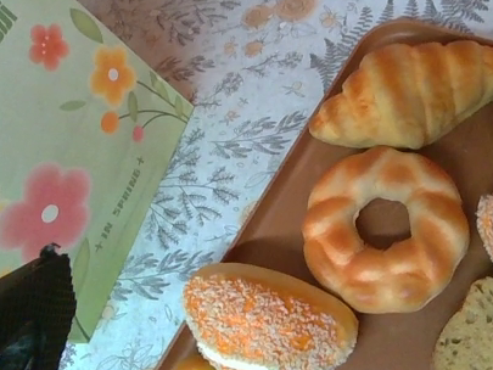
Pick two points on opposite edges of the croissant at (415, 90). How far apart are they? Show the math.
Actual size ≈ 7.1 cm
Endpoints: (414, 44), (418, 149)
Size in pixels = sqrt((418 - 414)^2 + (149 - 44)^2) = 105 px
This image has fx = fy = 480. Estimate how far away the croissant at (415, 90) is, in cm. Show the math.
Distance = focal length * actual size / size in pixels = 480 * 7.1 / 105 = 32.5 cm
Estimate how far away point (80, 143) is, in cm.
31.5
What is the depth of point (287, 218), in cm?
34.2
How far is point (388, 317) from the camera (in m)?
0.288
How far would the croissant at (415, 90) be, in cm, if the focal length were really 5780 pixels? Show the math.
Distance = focal length * actual size / size in pixels = 5780 * 7.1 / 105 = 390.8 cm
